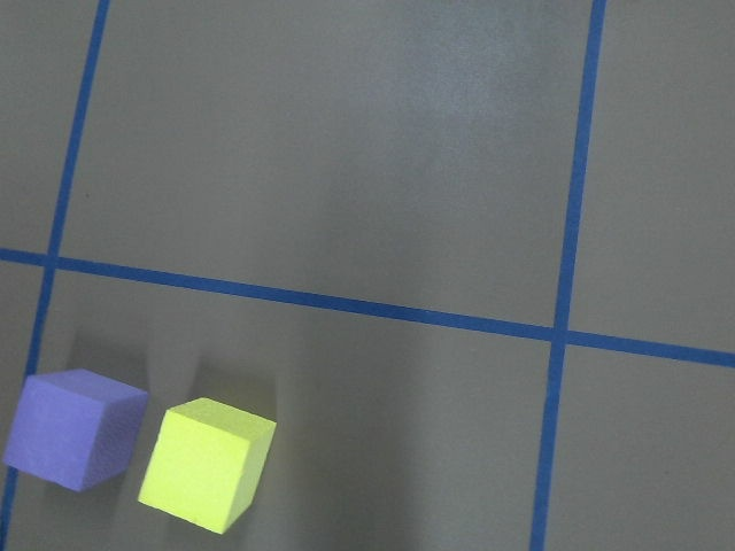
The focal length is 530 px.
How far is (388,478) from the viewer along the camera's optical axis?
0.39 meters

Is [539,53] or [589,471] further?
[539,53]

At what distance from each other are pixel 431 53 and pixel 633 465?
1.104 ft

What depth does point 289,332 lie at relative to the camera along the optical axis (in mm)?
403

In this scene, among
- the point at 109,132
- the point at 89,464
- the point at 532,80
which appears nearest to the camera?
the point at 89,464

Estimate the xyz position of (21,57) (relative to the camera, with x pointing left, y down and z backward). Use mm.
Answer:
(295, -184, -448)

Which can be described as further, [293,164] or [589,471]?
[293,164]

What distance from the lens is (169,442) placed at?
0.34 m

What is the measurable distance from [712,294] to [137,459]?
442mm

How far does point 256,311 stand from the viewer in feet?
1.34

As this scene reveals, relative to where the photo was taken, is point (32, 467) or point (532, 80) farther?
point (532, 80)

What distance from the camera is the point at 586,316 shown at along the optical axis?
38.1cm

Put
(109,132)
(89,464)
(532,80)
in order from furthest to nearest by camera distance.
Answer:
1. (109,132)
2. (532,80)
3. (89,464)

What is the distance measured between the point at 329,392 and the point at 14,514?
0.27 metres

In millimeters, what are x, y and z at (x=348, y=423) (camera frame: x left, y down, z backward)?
(14, 111, -393)

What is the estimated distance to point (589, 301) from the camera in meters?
0.38

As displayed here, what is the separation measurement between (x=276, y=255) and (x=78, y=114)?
8.20 inches

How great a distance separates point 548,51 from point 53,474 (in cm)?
46.3

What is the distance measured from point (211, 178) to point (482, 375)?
259mm

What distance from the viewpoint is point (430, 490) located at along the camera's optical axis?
0.38 metres

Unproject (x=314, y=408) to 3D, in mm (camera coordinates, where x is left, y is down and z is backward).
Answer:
(40, 101, -396)

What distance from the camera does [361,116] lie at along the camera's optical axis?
41.2 cm

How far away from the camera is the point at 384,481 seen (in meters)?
0.39
